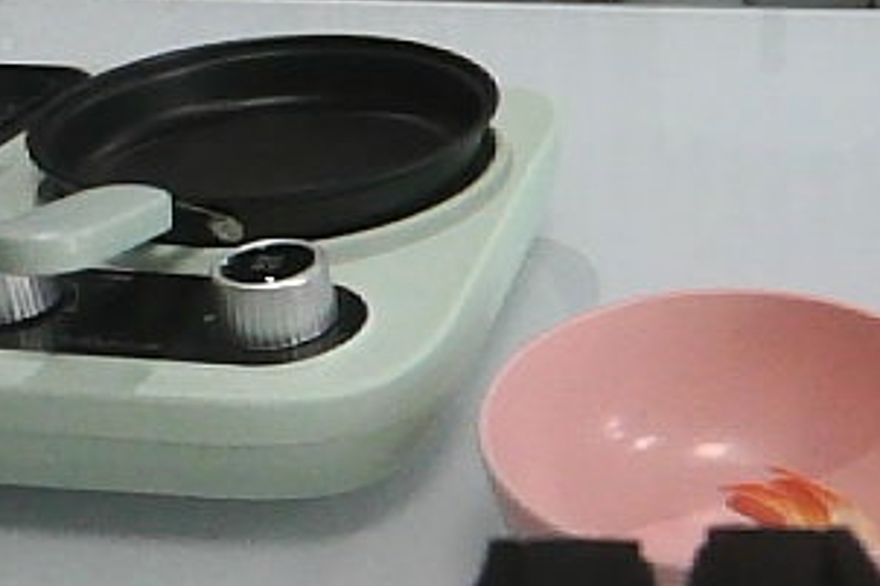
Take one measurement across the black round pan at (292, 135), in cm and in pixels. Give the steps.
Actual size: about 15.5 cm
Edges: (31, 154), (487, 125)
Apparent size = sqrt((487 - 31)^2 + (154 - 125)^2) = 457 px
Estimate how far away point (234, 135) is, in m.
0.56
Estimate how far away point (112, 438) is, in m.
0.39
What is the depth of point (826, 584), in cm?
10.5
